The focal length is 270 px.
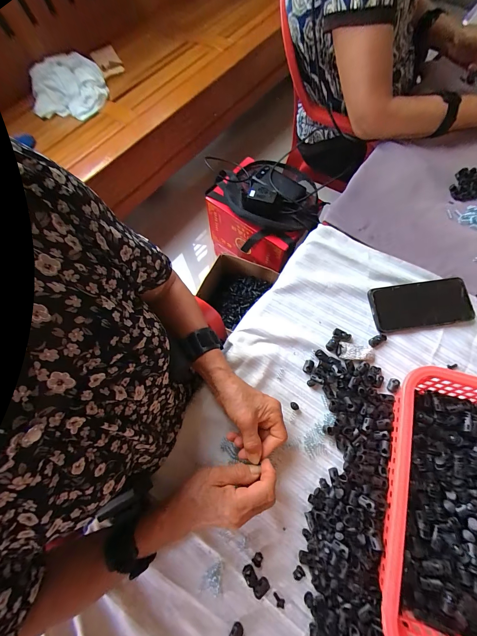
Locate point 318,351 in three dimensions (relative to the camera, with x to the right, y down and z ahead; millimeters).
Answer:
(125, 52, 417)

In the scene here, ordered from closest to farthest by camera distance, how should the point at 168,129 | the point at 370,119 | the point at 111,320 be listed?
the point at 111,320, the point at 370,119, the point at 168,129

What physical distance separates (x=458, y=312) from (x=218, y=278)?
0.660 m

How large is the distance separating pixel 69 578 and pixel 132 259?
0.372 metres

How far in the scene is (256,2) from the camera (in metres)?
0.850

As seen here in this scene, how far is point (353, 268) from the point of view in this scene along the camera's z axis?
1.515 feet

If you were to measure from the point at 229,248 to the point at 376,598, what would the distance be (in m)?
0.840

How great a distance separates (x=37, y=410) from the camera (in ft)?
0.579

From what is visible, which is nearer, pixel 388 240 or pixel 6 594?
pixel 6 594

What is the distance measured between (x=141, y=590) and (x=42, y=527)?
21.1cm

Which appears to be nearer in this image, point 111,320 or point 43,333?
point 43,333

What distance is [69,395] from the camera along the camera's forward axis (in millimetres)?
197

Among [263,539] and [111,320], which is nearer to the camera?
[111,320]

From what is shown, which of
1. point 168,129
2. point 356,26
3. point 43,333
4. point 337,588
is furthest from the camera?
point 168,129

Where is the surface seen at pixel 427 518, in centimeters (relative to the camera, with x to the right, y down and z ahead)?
(22.0, 23.3, 30.9)

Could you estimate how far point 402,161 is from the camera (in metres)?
0.517

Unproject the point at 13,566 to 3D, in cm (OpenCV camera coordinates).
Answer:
(-21.7, 24.0, 25.6)

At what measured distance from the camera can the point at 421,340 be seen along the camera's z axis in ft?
1.387

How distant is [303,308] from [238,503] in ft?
0.952

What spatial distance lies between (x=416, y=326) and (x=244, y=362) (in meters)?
0.282

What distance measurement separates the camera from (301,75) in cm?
56.3

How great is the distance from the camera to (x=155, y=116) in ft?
2.503

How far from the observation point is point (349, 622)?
11.70 inches
